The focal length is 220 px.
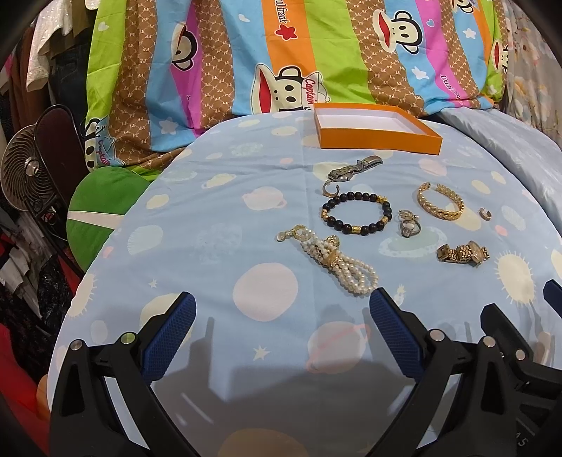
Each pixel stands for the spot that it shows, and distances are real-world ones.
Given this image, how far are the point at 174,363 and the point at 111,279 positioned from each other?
0.401ft

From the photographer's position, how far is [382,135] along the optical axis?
0.887 ft

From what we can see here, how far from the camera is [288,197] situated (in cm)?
22.4

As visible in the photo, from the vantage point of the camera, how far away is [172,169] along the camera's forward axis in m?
0.322

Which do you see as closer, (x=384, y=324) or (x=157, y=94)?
(x=384, y=324)

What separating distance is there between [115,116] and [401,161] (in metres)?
0.665

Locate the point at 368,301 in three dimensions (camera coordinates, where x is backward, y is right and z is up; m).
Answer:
(-0.132, 0.059, -0.049)

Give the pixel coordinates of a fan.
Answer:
[26, 176]

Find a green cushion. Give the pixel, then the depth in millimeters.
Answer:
(102, 207), 371 millimeters

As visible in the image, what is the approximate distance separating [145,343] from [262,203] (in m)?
0.178

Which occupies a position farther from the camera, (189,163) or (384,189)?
(189,163)

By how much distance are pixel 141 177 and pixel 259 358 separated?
21.36 inches

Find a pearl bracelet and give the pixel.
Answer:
(337, 262)

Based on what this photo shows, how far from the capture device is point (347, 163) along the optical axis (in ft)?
0.859

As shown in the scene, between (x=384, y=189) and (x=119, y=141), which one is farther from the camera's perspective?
(x=119, y=141)

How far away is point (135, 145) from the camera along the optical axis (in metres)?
0.476

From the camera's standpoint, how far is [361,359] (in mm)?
105

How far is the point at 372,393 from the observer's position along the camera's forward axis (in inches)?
3.44

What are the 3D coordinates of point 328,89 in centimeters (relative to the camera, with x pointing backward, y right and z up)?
(-50.2, 13.3, 38.5)

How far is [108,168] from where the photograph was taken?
1.313 feet
